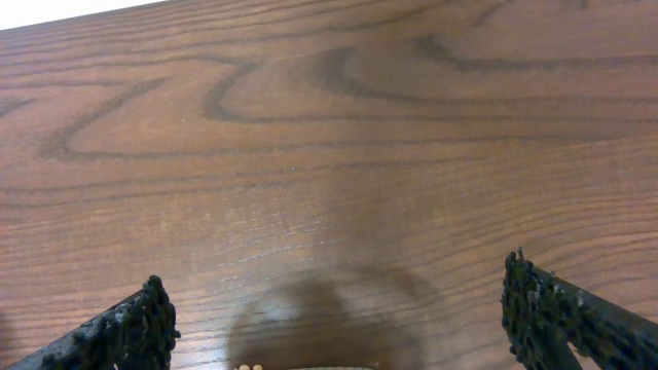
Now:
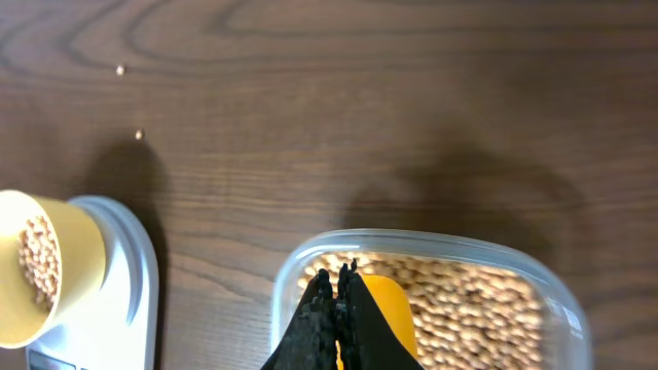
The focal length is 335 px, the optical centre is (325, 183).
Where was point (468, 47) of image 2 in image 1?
[321, 163]
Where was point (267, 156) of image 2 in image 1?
[135, 290]
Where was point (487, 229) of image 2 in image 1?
[364, 334]
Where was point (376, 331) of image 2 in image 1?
on the gripper
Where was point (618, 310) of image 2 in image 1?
out of view
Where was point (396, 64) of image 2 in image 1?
[257, 182]
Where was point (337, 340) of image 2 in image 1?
on the gripper
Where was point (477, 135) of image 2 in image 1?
[341, 245]
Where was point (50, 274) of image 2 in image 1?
out of view
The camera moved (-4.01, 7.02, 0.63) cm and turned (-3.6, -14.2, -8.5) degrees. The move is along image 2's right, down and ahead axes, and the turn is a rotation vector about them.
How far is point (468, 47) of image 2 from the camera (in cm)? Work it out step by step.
Same point in image 1: (321, 163)
Lens distortion: small
With the camera's turn undone = (321, 163) rotated by (3.6, 14.2, 8.5) degrees = (410, 147)
Shift in y = 147 - 47 = 100 px
Pixels from centre = 147 - 183 = -36 px
Depth = (focal length · move down - pixels from centre · move ahead) / shift = (335 · 7.02 - (-36) · 0.63) / 100 = (2351.7 - (-22.68)) / 100 = 2374.38 / 100 = 23.7 cm
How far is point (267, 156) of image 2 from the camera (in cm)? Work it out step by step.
Same point in image 1: (135, 290)
Lens distortion: small
With the camera's turn undone = (135, 290) rotated by (3.6, 14.2, 8.5) degrees = (224, 238)
Shift in y = 238 - 156 = 82 px
Pixels from centre = 238 - 183 = 55 px
Depth = (focal length · move down - pixels from centre · move ahead) / shift = (335 · 7.02 - 55 · 0.63) / 82 = (2351.7 - 34.65) / 82 = 2317.05 / 82 = 28.3 cm
